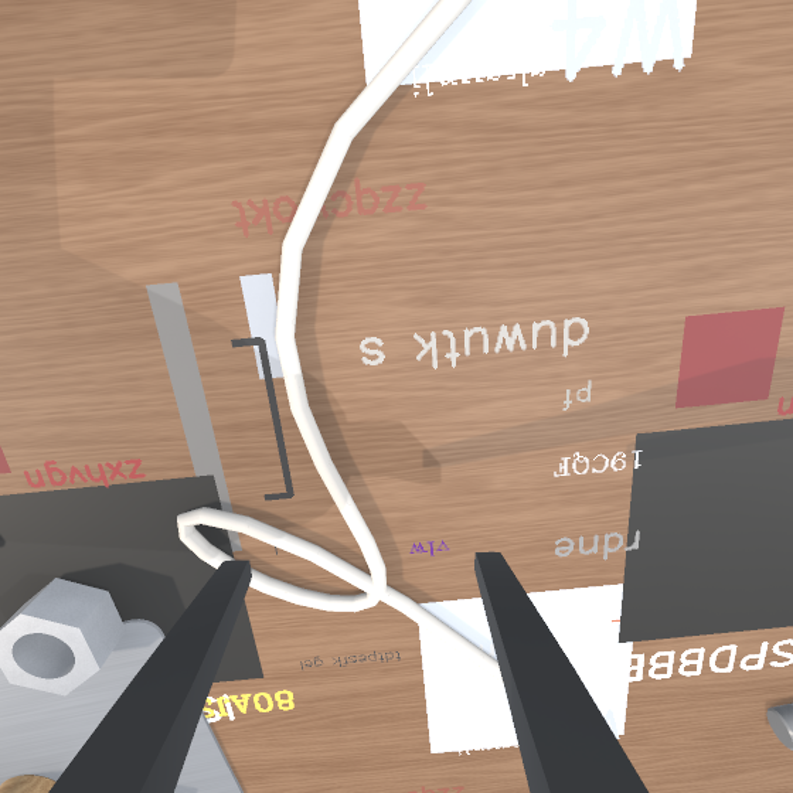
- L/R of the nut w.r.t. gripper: left
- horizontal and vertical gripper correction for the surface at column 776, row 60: 13 centimetres right and 15 centimetres up
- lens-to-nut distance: 18 centimetres
